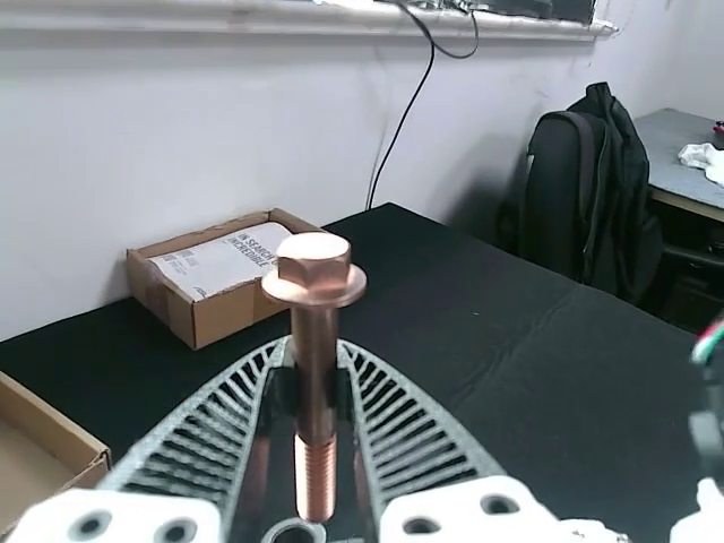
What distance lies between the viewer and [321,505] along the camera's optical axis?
0.470 feet

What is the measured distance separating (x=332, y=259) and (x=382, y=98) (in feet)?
1.85

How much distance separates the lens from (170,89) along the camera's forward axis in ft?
1.42

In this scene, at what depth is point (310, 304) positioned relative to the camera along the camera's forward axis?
108 mm

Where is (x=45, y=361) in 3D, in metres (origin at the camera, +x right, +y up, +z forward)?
(-0.237, -0.075, 0.398)

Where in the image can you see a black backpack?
[595, 192]

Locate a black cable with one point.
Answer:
(401, 123)

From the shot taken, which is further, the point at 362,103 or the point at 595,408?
the point at 362,103

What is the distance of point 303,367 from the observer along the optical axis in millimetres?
117

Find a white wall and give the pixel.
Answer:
[170, 114]

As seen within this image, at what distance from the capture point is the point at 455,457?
87mm

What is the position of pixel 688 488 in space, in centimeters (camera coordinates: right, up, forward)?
(25.6, -17.1, 39.0)

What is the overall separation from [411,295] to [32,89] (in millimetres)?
386

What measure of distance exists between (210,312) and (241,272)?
1.88 inches

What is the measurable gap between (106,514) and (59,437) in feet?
0.89

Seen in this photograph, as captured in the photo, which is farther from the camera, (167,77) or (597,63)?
(597,63)

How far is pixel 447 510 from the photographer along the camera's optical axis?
2.90 inches

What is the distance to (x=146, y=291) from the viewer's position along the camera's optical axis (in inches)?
17.77

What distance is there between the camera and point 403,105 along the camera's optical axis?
67.5 cm

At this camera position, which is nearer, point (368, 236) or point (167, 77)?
point (167, 77)
